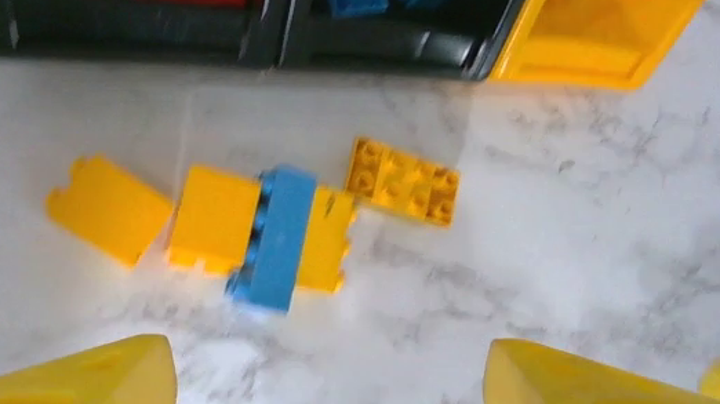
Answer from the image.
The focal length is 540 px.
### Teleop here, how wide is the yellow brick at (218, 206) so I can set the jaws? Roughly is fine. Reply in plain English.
The estimated width of the yellow brick at (218, 206) is 0.03 meters.

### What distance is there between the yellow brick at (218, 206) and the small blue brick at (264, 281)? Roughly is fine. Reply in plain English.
distance from the yellow brick at (218, 206) to the small blue brick at (264, 281) is roughly 0.04 meters

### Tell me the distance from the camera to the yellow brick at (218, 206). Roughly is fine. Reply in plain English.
The estimated depth of the yellow brick at (218, 206) from the camera is 0.23 meters.

